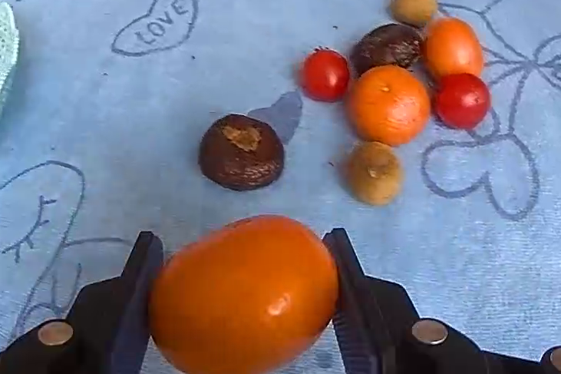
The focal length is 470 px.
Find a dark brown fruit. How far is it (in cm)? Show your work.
Position in the image: (241, 151)
Edges: (201, 140), (282, 168)
Size in pixels = sqrt((282 - 201)^2 + (168 - 140)^2) = 86 px
Actual size: about 4.0 cm
Distance from the camera = focal length * actual size / size in pixels = 470 * 4.0 / 86 = 21.9 cm
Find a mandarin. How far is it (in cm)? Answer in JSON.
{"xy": [389, 105], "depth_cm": 21.1}
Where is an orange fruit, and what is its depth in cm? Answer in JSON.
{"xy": [245, 297], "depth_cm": 9.1}
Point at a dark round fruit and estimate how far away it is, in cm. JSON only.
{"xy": [387, 47], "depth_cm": 23.8}
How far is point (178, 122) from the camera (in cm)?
26.3
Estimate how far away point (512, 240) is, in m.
0.179
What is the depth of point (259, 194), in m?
0.222
